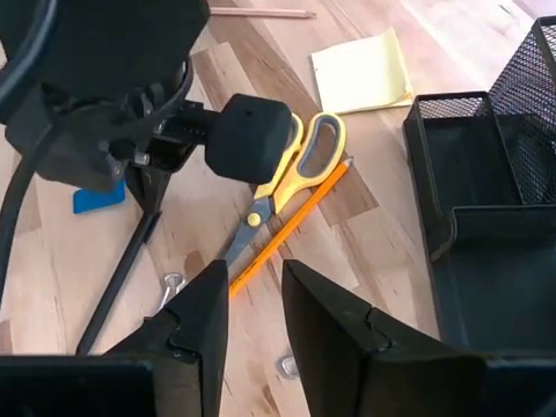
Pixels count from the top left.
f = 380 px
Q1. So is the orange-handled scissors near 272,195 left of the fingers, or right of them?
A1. right

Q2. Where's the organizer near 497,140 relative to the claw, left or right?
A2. right

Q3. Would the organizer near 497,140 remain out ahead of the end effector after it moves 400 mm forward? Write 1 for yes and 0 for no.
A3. 0

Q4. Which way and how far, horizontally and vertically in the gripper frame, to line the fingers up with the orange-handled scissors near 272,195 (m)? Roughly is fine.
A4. right by 0.03 m; down by 0.04 m

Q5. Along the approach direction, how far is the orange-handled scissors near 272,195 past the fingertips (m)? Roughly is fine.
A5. 0.19 m

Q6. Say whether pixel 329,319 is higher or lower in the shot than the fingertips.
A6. lower

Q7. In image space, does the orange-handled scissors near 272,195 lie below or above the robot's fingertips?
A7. above

